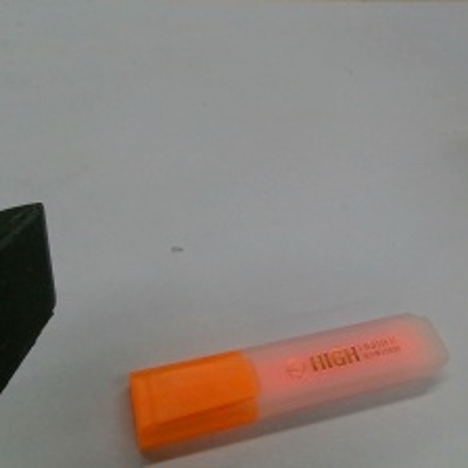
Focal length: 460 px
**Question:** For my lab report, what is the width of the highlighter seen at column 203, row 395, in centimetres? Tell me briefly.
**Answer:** roughly 2.4 cm

